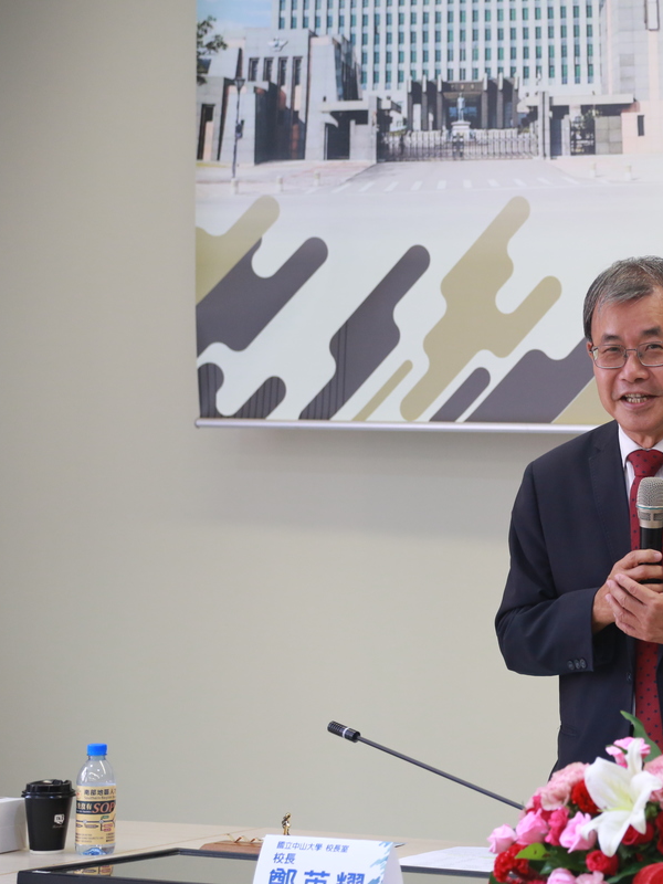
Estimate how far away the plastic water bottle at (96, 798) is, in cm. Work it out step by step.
Edges: (95, 743), (95, 855)
True size across the view ~ 18.6 cm
Apparent size = 855 - 743 = 112 px
Focal length ~ 2870 px
Depth = focal length * true size / apparent size = 2870 * 18.6 / 112 = 476.6 cm
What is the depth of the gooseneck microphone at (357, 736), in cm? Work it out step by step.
Edges: (327, 725), (523, 806)
True size across the view ~ 32.6 cm
Apparent size = sqrt((523 - 327)**2 + (806 - 725)**2) = 212 px
Depth = focal length * true size / apparent size = 2870 * 32.6 / 212 = 441.3 cm
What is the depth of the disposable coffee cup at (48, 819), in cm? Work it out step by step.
Edges: (49, 779), (49, 851)
True size across the view ~ 12.0 cm
Apparent size = 851 - 779 = 72 px
Depth = focal length * true size / apparent size = 2870 * 12.0 / 72 = 478.3 cm
